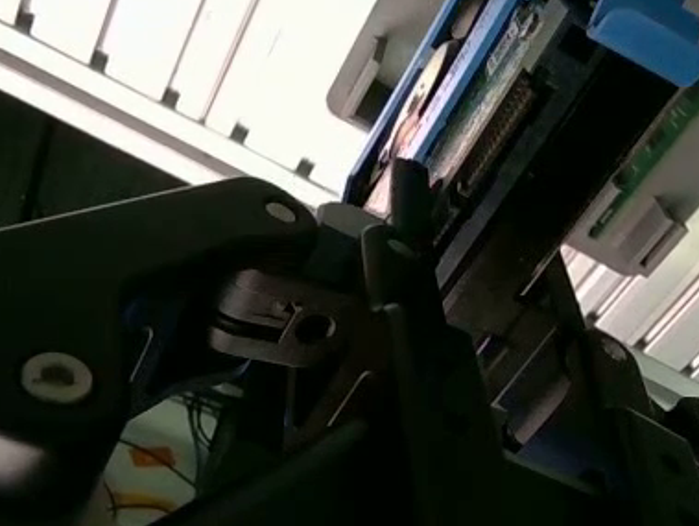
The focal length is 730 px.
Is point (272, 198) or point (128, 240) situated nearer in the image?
point (128, 240)

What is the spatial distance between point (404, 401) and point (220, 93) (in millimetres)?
341

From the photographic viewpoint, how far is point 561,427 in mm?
114

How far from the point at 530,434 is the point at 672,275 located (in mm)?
344

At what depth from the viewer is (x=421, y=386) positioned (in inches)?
3.41

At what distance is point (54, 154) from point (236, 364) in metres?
1.322

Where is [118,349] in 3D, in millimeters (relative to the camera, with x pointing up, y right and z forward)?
(-9, -24, 78)

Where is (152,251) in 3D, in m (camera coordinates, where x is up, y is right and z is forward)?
(0.001, -0.025, 0.094)

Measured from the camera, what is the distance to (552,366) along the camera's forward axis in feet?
0.413

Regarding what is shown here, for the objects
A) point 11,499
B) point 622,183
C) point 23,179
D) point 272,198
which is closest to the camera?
point 11,499

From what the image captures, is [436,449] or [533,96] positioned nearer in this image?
[436,449]

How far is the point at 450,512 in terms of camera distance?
71 mm

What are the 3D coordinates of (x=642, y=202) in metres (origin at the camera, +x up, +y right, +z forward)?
(0.034, 0.162, 0.392)

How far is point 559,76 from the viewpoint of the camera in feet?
0.401

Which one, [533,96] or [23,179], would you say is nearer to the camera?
[533,96]

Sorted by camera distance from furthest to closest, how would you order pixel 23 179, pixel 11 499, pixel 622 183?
pixel 23 179 → pixel 622 183 → pixel 11 499

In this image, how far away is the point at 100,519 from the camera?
0.241ft

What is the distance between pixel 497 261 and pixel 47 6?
13.18 inches

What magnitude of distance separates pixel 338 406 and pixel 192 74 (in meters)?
0.326

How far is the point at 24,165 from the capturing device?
1345mm

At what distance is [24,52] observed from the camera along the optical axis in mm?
398

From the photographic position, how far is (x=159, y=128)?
0.416 meters
